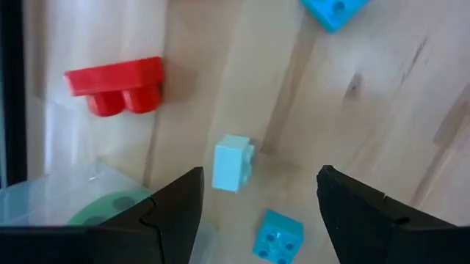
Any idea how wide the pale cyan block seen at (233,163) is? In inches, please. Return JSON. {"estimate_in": 1.2}
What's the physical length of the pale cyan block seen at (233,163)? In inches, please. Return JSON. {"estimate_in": 1.6}
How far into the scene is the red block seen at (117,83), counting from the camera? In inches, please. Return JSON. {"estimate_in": 6.5}
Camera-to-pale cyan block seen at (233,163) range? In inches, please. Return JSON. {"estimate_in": 6.4}
